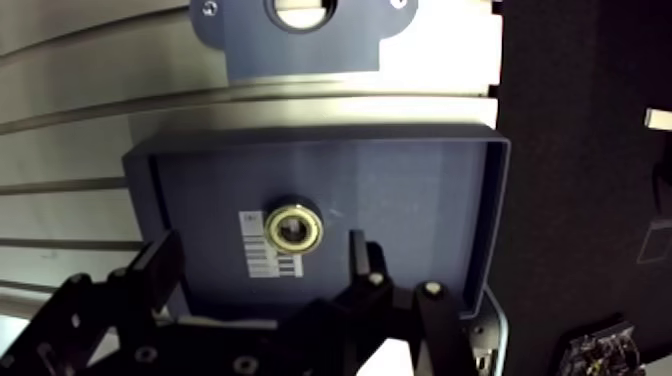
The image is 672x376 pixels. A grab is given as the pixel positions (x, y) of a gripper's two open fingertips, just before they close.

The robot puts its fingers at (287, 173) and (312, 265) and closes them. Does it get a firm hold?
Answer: Yes

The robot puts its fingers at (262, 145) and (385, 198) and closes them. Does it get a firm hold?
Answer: No

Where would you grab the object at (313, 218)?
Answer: [[249, 215], [340, 230]]

